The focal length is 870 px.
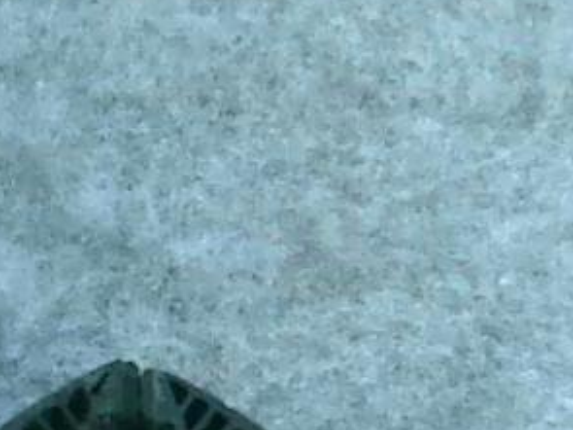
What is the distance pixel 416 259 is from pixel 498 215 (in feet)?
0.06

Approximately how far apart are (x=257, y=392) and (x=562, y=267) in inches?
2.38

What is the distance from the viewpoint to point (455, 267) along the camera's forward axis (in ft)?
0.52

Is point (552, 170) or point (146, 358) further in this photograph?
point (552, 170)

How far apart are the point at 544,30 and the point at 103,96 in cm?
8.6

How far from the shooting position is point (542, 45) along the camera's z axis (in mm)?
174

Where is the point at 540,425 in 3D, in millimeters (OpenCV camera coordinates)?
(44, 36, 156)

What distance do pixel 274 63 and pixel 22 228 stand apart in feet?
0.18

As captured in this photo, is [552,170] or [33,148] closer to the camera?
[33,148]

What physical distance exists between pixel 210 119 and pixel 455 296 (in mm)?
53

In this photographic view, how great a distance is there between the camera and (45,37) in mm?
152

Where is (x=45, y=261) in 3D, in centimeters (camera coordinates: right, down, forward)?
(-4.0, 0.8, 14.3)

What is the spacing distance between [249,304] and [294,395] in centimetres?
1.7

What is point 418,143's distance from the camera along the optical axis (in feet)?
0.54

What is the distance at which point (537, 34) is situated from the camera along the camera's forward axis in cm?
17.4

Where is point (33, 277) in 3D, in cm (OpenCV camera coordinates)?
(-4.2, 1.0, 14.2)

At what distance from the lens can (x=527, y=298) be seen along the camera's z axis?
0.16 metres

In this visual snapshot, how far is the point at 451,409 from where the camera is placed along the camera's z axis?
6.05 inches

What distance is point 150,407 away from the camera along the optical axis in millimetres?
115

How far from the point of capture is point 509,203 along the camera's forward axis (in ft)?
0.54
